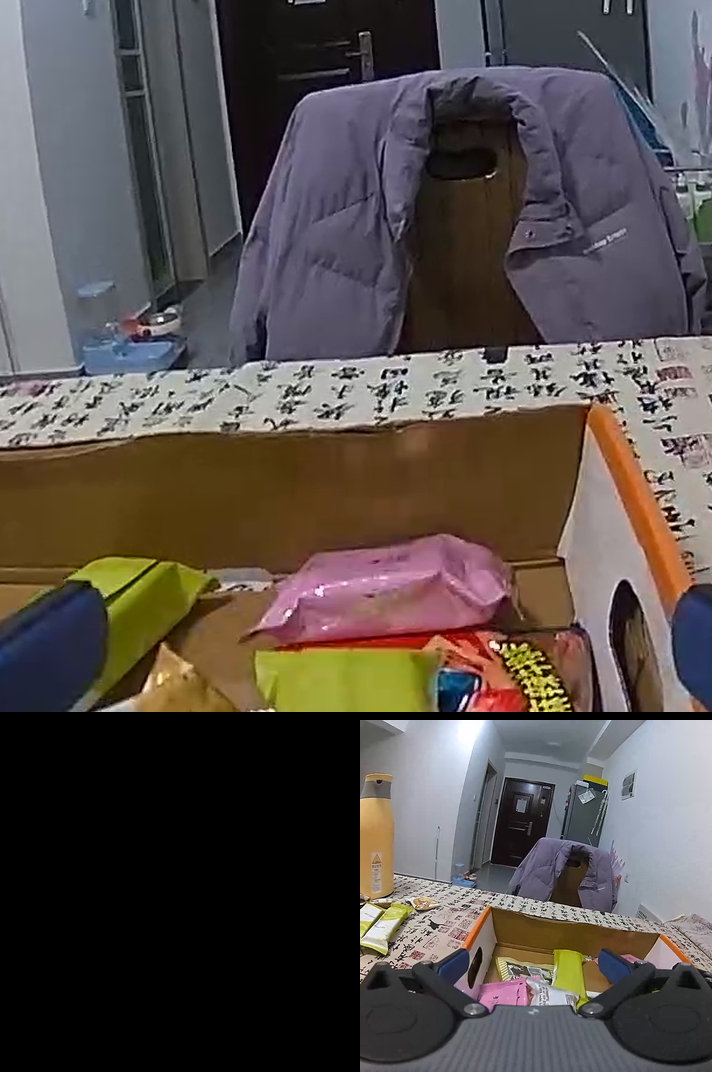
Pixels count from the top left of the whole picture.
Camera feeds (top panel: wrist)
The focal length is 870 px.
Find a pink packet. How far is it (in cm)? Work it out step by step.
Pixel: (392, 588)
Opposite edges: (268, 608), (511, 573)
Span in the image = sqrt((511 - 268)^2 + (608 - 573)^2) = 246 px
Real span: about 8.4 cm
Depth = focal length * real span / span in the image = 870 * 8.4 / 246 = 29.7 cm
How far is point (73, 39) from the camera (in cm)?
279.2
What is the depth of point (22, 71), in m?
2.433
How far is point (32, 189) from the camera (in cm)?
257.1
